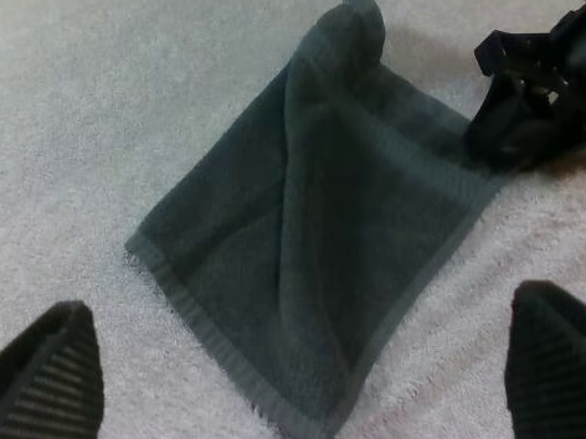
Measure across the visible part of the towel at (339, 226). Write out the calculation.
Physical span ≈ 17.3 cm
Opposite edges: (228, 129), (416, 293)
Span in the image = √((416 − 228)² + (293 − 129)²) = 249 px
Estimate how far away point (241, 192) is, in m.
0.500
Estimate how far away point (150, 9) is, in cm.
63.9
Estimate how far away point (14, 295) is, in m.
0.465
